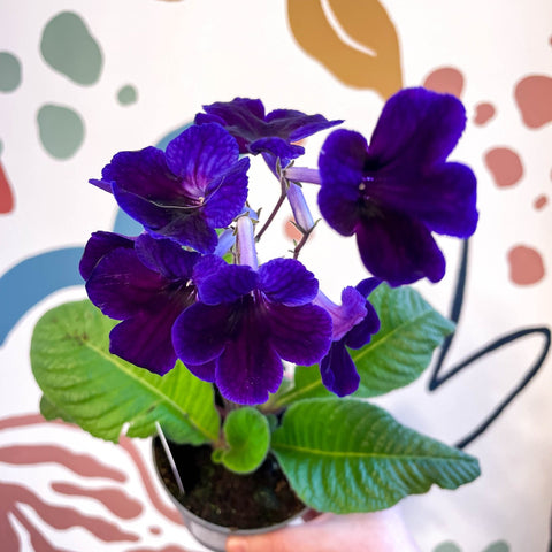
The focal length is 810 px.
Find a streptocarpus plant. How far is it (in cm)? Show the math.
Position in the image: (273, 306)
Edge pixels: (48, 416), (473, 178)
Apparent span = √((473 - 48)² + (416 - 178)²) = 487 px
Actual span ≈ 25.1 cm
Depth = focal length × actual span / apparent span = 810 × 25.1 / 487 = 41.7 cm
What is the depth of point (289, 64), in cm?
65.5
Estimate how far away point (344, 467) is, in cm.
51.1
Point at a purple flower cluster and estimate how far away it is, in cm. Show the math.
Position in the image: (270, 292)
Edge pixels: (105, 313), (460, 165)
Apparent span = √((460 - 105)² + (313 - 165)²) = 385 px
Actual span ≈ 18.9 cm
Depth = focal length × actual span / apparent span = 810 × 18.9 / 385 = 39.8 cm
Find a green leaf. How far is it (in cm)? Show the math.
Position in the image: (361, 458)
Edge pixels: (271, 444), (478, 474)
Apparent span = √((478 - 271)² + (474 - 444)²) = 209 px
Actual span ≈ 13.1 cm
Depth = focal length × actual span / apparent span = 810 × 13.1 / 209 = 50.8 cm
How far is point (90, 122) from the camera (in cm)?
66.9
